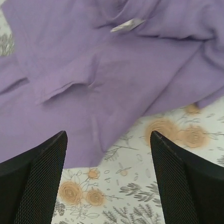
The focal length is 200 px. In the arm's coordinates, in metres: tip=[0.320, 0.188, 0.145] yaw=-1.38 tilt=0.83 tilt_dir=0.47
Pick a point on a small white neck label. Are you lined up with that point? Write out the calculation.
Small white neck label: pixel (122, 24)
Where the gripper would land if lowered vertically: (133, 119)
Gap right in the image ≈ -0.012 m
Gap up in the image ≈ 0.115 m
Image right, in the arm's axes = (cos(yaw), sin(yaw)) = (cos(-1.38), sin(-1.38)) = (0.190, -0.982)
Image up, in the arm's axes = (-sin(yaw), cos(yaw)) = (0.982, 0.190)
Move = gap right × image right + gap up × image up = -0.012 × (0.190, -0.982) + 0.115 × (0.982, 0.190) = (0.111, 0.034) m
Goal = tip + move = (0.320, 0.188) + (0.111, 0.034) = (0.431, 0.222) m
Distance to move = √(0.111² + 0.034²) = 0.116 m
Lined up (within 0.02 m)? 0.116 ≥ 0.02, so no
